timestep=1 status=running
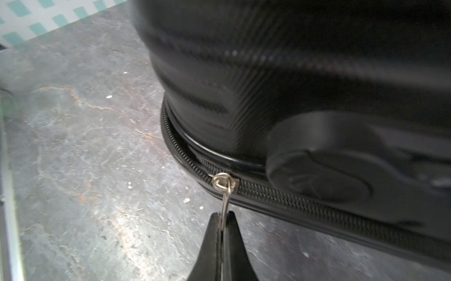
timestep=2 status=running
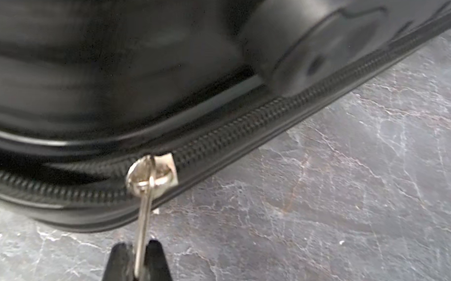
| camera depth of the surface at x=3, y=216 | 17.6 centimetres |
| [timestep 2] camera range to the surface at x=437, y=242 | 25.3 centimetres |
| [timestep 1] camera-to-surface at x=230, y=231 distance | 7.9 centimetres |
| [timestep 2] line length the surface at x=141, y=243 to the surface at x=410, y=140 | 23.7 centimetres |
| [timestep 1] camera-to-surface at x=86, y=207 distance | 18.8 centimetres |
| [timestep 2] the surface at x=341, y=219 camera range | 23.9 centimetres |
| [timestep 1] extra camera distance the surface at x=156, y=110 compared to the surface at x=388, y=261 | 11.2 centimetres |
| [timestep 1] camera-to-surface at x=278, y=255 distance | 15.5 centimetres |
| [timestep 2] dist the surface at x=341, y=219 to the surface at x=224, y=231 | 7.4 centimetres |
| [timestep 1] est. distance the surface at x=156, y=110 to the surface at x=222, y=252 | 23.4 centimetres |
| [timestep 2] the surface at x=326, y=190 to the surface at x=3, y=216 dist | 20.0 centimetres |
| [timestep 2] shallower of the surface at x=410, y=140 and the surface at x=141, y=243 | the surface at x=141, y=243 |
